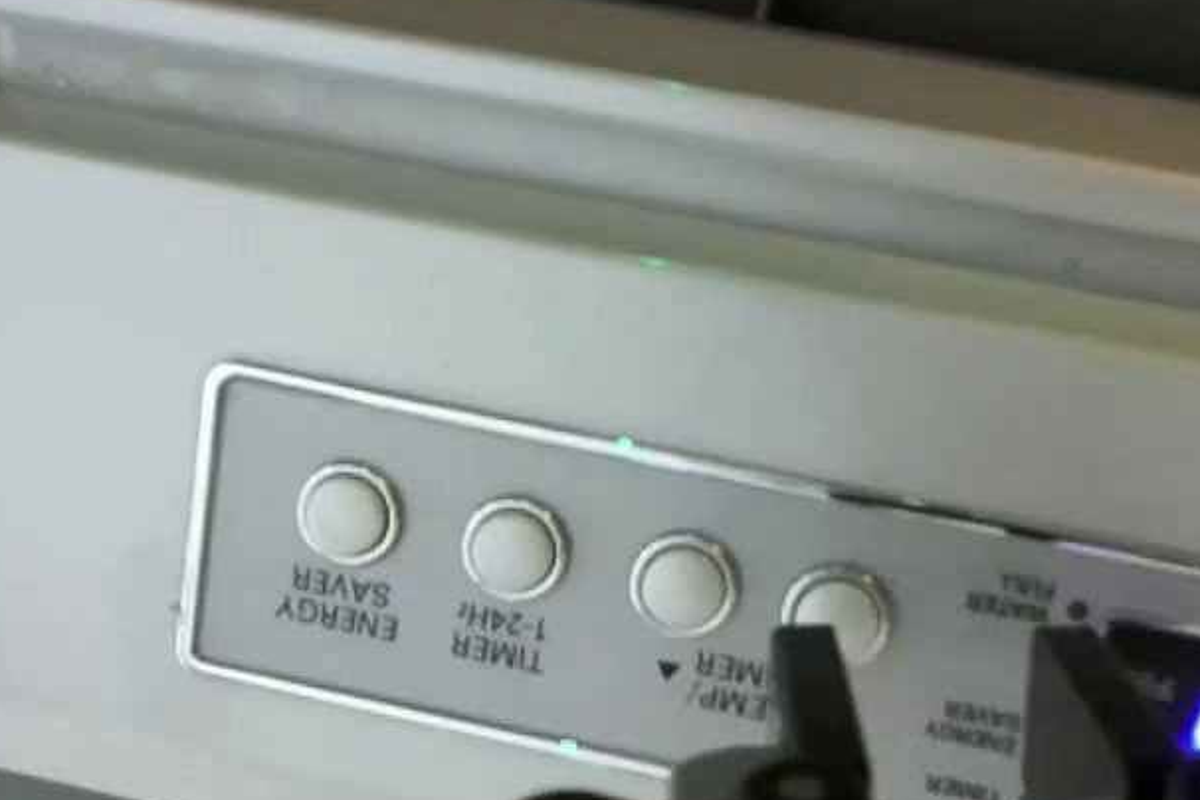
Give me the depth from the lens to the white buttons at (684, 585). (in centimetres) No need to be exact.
about 21 centimetres
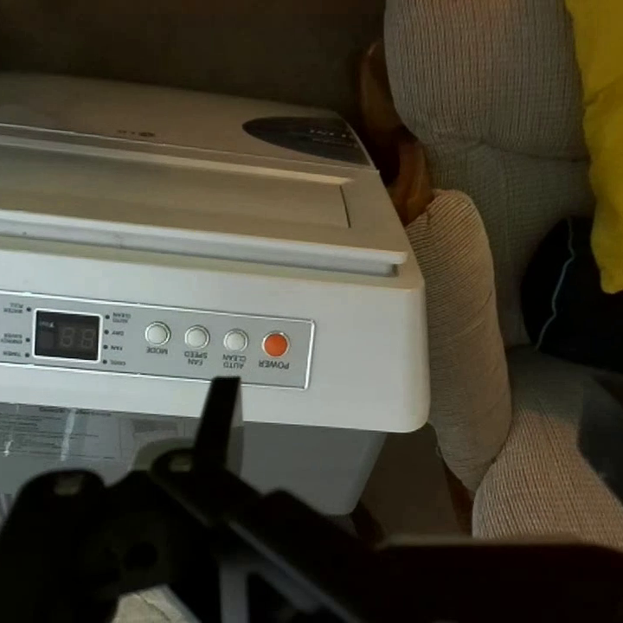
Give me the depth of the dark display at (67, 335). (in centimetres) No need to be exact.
about 41 centimetres
